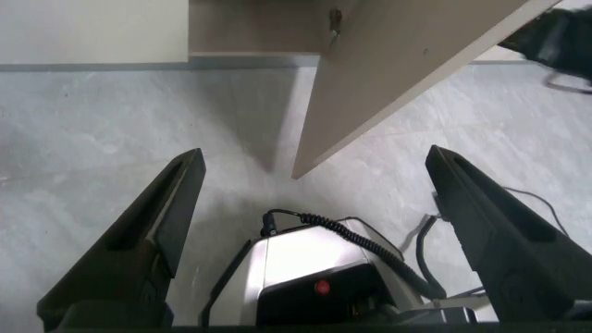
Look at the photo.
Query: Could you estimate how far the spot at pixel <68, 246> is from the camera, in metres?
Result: around 0.683 metres
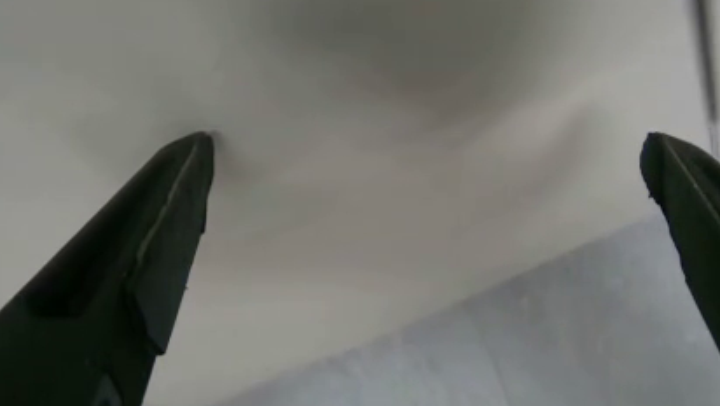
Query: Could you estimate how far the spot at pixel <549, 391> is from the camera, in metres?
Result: around 0.606 metres
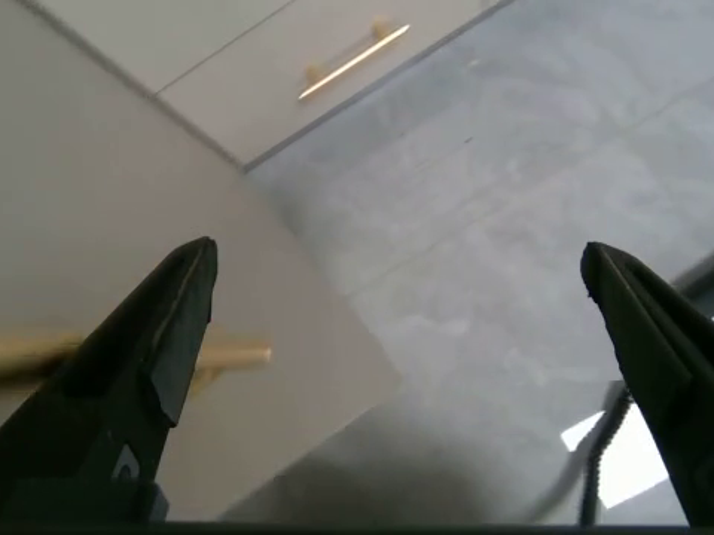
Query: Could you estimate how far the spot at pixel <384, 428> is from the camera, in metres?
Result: around 0.722 metres
